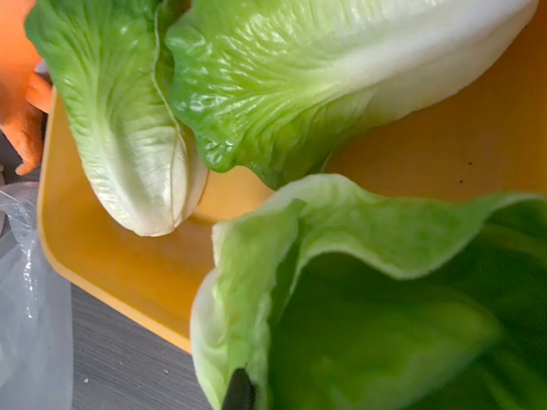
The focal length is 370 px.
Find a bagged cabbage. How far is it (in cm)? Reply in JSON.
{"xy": [352, 16], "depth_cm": 15.2}
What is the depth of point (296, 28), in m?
0.166
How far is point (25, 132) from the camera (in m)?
0.413
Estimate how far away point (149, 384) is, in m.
0.334
